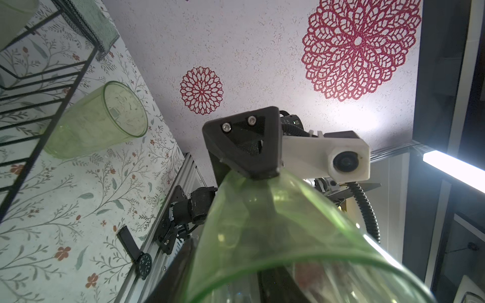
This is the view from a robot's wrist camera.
**Someone sharing the camera's viewpoint is told to glance toward the clock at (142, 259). With 12 o'clock straight ahead, should they glance nearer 9 o'clock or 3 o'clock?**
9 o'clock

**Suppose a radar at the camera lens pinged once. Would the echo off the clock arrive before the echo off the green tumbler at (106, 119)?**
no

**Suppose the image were accidentally flipped top-to-bottom. On which side of centre would the clock then be, left or right?**
left

**Which vertical line of a 3x3 composition grid lies farther from the green tumbler: right or left?**
right

